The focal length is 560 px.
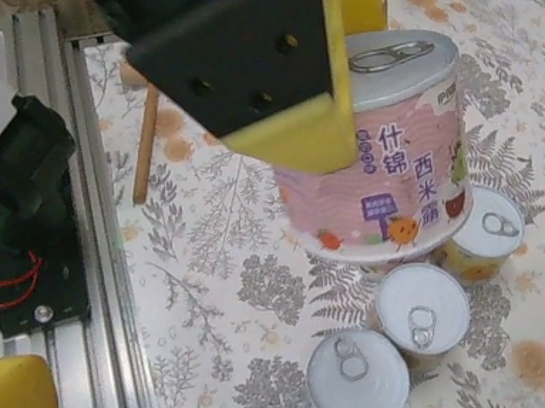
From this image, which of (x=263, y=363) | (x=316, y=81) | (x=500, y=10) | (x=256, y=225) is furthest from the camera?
(x=500, y=10)

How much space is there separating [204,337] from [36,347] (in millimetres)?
135

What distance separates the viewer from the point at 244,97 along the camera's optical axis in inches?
6.04

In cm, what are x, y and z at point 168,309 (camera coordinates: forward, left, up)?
(49.7, 8.9, -9.0)

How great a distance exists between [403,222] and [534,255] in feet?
1.330

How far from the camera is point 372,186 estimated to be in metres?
0.180

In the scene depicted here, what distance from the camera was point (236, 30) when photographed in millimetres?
143

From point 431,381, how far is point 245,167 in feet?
0.895

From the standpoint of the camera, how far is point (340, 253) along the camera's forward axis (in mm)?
200

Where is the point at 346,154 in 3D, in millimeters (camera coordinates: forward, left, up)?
(168, -23, 15)

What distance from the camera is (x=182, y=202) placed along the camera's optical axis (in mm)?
555

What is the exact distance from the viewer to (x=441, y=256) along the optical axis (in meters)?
0.498

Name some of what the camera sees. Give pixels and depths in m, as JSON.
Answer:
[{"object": "pink-label can", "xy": [384, 182], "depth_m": 0.179}]

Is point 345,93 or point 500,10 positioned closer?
point 345,93

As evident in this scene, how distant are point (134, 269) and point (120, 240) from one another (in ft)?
0.109

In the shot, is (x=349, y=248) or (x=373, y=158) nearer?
(x=373, y=158)

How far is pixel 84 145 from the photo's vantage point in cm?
58.9

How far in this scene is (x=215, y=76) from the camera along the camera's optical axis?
0.496 ft
